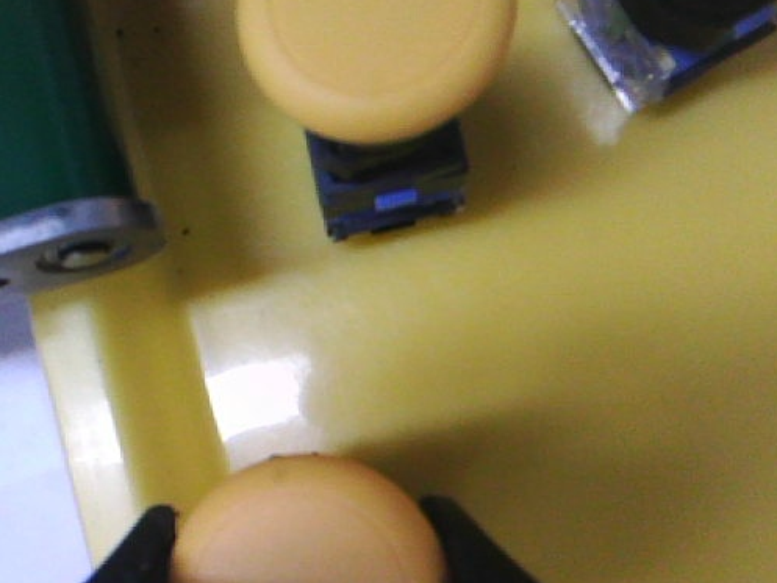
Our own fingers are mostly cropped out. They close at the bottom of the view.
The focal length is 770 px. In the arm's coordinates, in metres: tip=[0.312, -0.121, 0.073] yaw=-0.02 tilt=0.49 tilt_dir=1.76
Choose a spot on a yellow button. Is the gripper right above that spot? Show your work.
Yellow button: pixel (369, 69)
Spot straight below the gripper: (313, 563)
Offset right in the image ≈ 0.012 m
Offset up in the image ≈ 0.068 m
Image right, in the arm's axes = (cos(yaw), sin(yaw)) = (cos(-0.02), sin(-0.02)) = (1.000, -0.020)
Image up, in the arm's axes = (-sin(yaw), cos(yaw)) = (0.020, 1.000)
Move = offset right × image right + offset up × image up = 0.012 × (1.000, -0.020) + 0.068 × (0.020, 1.000) = (0.013, 0.068) m
New position = tip + move = (0.312, -0.121) + (0.013, 0.068) = (0.325, -0.053) m
Length of the move = √(0.013² + 0.068²) = 0.069 m
Lined up (within 0.02 m)? 0.069 ≥ 0.02, so no
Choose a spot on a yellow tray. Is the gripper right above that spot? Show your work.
Yellow tray: pixel (565, 355)
Spot straight below the gripper: (313, 563)
Offset right in the image ≈ 0.051 m
Offset up in the image ≈ 0.036 m
Image right, in the arm's axes = (cos(yaw), sin(yaw)) = (cos(-0.02), sin(-0.02)) = (1.000, -0.020)
Image up, in the arm's axes = (-sin(yaw), cos(yaw)) = (0.020, 1.000)
Move = offset right × image right + offset up × image up = 0.051 × (1.000, -0.020) + 0.036 × (0.020, 1.000) = (0.052, 0.035) m
New position = tip + move = (0.312, -0.121) + (0.052, 0.035) = (0.364, -0.086) m
Length of the move = √(0.052² + 0.035²) = 0.063 m
Lined up (within 0.02 m)? 0.063 ≥ 0.02, so no
